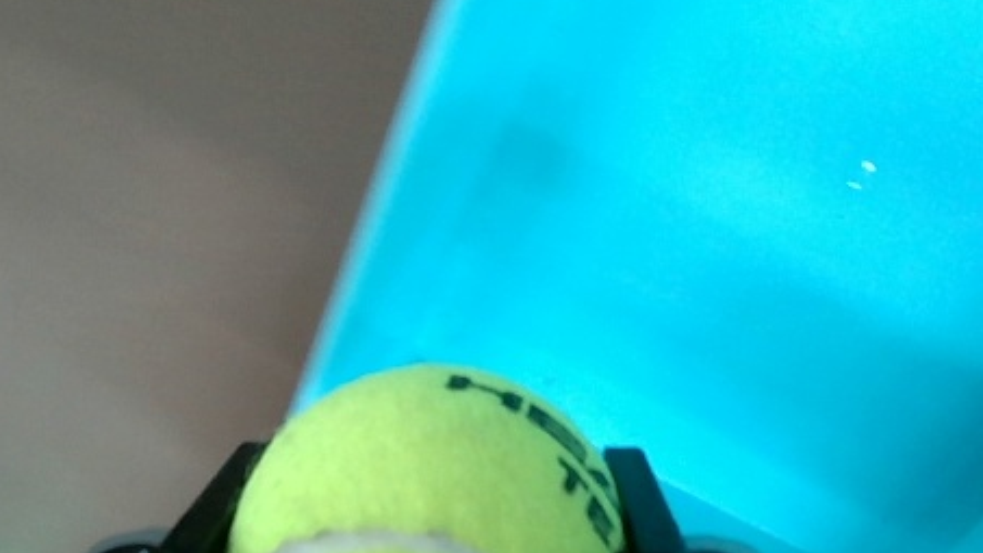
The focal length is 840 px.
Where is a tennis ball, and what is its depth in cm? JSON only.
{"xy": [426, 545], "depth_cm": 10.9}
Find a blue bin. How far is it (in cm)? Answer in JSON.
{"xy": [788, 159], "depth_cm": 26.8}
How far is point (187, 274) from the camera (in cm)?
34.7
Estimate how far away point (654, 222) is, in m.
0.29
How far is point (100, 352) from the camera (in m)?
0.38
